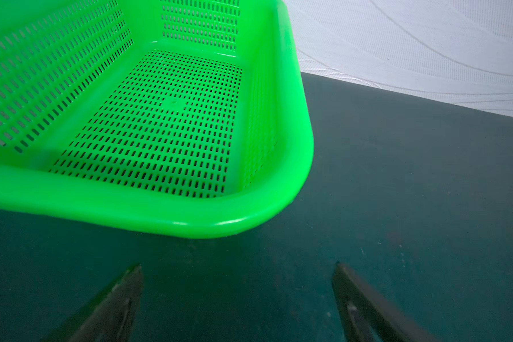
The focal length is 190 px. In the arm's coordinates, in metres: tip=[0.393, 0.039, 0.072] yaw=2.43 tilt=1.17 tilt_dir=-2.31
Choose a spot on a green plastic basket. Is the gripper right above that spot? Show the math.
Green plastic basket: pixel (203, 229)
Going straight down, the gripper lands at: (230, 301)
Error right in the image ≈ -0.016 m
Error up in the image ≈ 0.010 m
Image right, in the arm's axes = (cos(yaw), sin(yaw)) = (cos(2.43), sin(2.43)) = (-0.757, 0.653)
Image up, in the arm's axes = (-sin(yaw), cos(yaw)) = (-0.653, -0.757)
Move = error right * image right + error up * image up = -0.016 * (-0.757, 0.653) + 0.010 * (-0.653, -0.757) = (0.006, -0.018) m
Goal = tip + move = (0.393, 0.039) + (0.006, -0.018) = (0.399, 0.021) m
Distance to move = sqrt(0.006^2 + (-0.018)^2) = 0.019 m
Lined up (within 0.02 m)? 0.019 < 0.02, so yes
